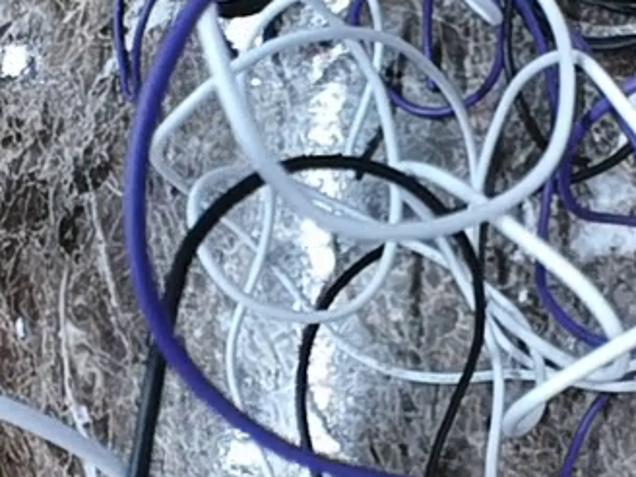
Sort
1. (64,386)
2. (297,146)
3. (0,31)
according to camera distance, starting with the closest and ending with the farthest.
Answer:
(297,146) → (64,386) → (0,31)

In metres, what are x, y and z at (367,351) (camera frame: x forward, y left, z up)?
(0.135, -0.010, -0.023)

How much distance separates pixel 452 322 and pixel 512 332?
1.3cm

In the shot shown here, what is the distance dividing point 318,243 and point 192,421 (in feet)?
0.172

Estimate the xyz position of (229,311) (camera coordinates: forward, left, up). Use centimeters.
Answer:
(14.8, 2.0, -1.6)

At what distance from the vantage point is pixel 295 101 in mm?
144

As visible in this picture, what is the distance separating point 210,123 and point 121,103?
3.0 centimetres

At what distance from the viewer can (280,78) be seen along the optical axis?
0.146m

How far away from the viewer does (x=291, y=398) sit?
14.0cm

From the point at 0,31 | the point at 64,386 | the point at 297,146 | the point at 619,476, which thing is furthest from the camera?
the point at 0,31

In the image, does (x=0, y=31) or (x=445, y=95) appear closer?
(x=445, y=95)

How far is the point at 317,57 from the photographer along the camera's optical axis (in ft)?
0.469

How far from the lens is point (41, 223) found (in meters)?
0.175

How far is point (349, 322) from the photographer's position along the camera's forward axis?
5.37 inches

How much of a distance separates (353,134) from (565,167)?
4.5 cm

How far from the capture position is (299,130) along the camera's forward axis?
0.143 m

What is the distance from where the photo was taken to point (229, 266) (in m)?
0.149

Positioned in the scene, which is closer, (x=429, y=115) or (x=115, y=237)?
(x=429, y=115)

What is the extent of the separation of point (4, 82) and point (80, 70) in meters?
0.034

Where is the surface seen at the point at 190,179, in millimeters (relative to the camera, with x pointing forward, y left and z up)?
(154, 30, 14)

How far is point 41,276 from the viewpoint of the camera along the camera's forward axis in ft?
0.569

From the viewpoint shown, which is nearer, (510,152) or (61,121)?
(510,152)

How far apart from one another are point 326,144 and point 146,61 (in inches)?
2.25
